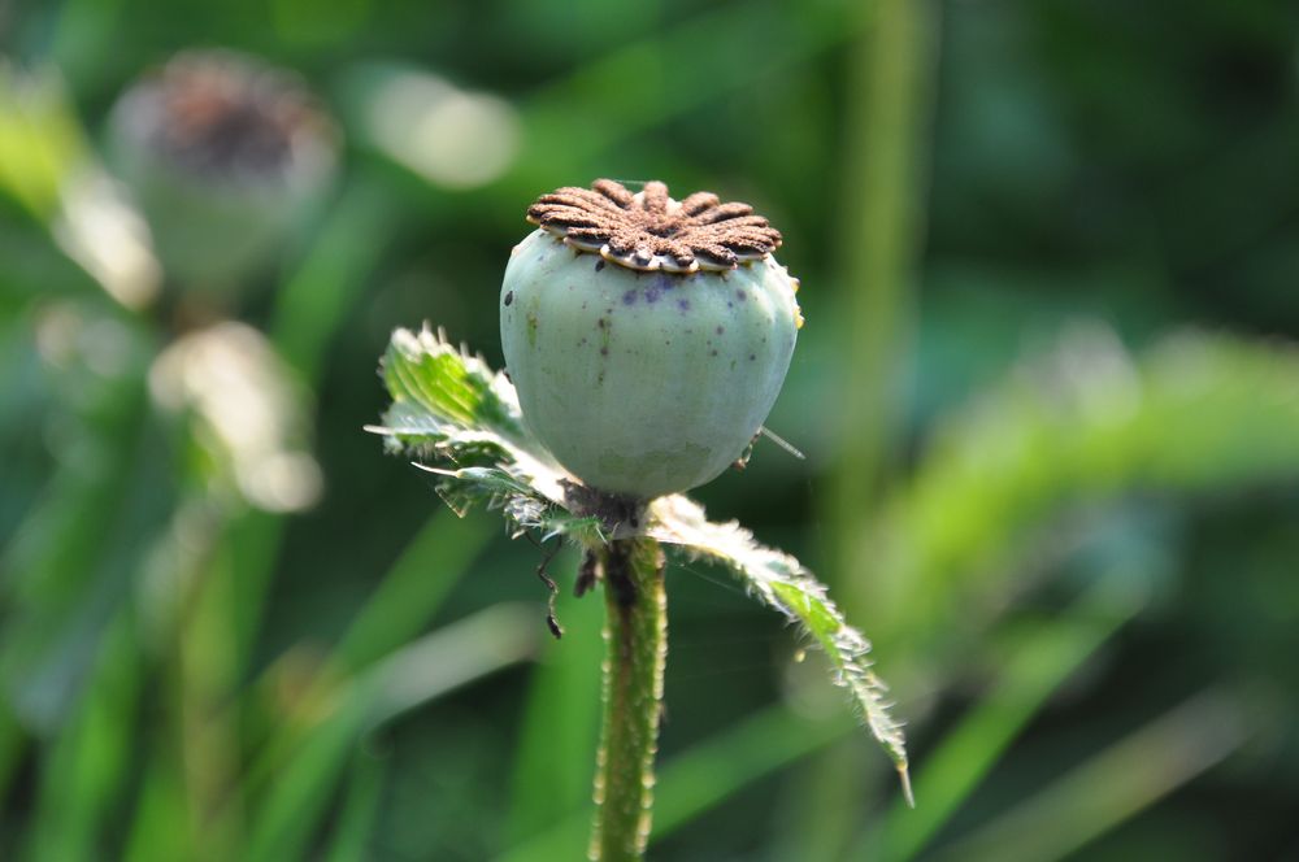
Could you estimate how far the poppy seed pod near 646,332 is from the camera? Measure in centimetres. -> about 29.0 cm
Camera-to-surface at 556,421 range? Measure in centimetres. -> about 30.0 cm
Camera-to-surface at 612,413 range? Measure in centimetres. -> about 29.6 cm
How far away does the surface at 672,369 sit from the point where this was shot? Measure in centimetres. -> about 29.3 cm
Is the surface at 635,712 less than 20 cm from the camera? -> no
